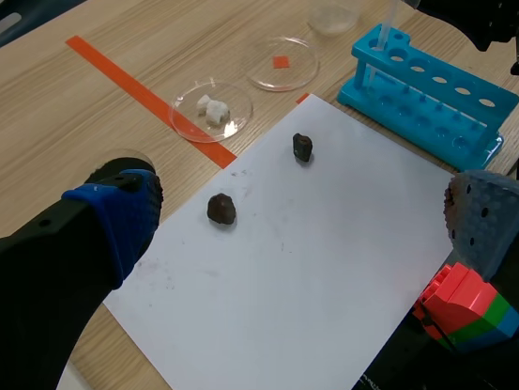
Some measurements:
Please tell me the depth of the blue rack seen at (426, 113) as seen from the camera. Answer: about 369 mm
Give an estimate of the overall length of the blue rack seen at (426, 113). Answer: about 160 mm
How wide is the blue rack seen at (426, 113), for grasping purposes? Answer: about 76 mm
